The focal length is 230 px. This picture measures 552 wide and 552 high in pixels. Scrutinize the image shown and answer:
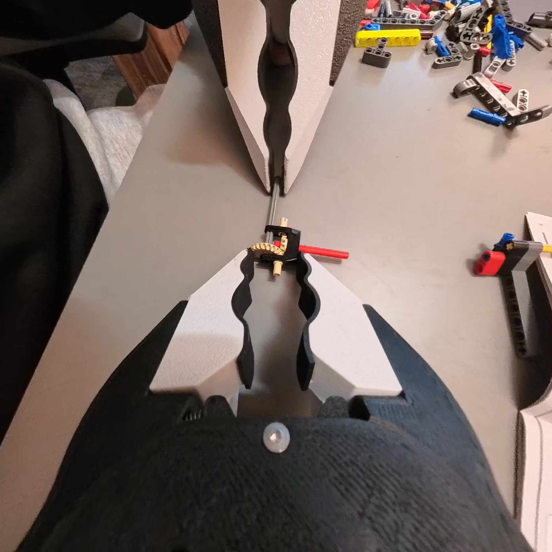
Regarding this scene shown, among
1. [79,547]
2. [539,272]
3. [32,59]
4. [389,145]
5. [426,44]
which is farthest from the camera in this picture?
[32,59]

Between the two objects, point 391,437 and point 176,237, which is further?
point 176,237

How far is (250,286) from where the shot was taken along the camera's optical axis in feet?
0.499

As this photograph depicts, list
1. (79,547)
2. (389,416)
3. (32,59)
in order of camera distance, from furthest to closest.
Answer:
(32,59)
(389,416)
(79,547)

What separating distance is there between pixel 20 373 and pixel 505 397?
0.287 metres

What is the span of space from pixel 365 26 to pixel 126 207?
0.837ft

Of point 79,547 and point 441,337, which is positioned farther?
point 441,337

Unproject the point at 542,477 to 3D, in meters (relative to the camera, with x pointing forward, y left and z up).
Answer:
(0.115, -0.133, -0.100)

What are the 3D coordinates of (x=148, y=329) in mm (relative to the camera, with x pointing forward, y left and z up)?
(147, 81, -34)

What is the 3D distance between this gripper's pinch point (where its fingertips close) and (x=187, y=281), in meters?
0.062

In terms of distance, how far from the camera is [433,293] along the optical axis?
0.146 meters

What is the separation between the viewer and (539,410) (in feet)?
0.396

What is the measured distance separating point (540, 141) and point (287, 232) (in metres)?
0.205

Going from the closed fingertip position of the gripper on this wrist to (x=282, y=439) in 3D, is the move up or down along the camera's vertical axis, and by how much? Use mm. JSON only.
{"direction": "down", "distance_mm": 51}

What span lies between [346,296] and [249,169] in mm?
131

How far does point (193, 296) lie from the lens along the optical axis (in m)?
0.096

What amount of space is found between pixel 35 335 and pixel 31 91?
0.202 metres

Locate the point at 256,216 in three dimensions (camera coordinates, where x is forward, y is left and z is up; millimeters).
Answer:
(166, 14, 43)

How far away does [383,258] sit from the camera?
0.504 ft

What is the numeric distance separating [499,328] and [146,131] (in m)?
0.289

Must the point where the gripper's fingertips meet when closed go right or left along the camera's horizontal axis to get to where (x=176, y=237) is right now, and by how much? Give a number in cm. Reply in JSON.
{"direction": "left", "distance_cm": 7.1}

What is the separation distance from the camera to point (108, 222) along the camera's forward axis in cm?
16.9

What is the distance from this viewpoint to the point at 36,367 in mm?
147

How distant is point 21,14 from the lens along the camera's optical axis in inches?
8.22

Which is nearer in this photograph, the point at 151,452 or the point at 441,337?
the point at 151,452

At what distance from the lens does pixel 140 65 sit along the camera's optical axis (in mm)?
652

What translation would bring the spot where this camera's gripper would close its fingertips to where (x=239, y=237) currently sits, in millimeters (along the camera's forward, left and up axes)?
(9, 25, 12)
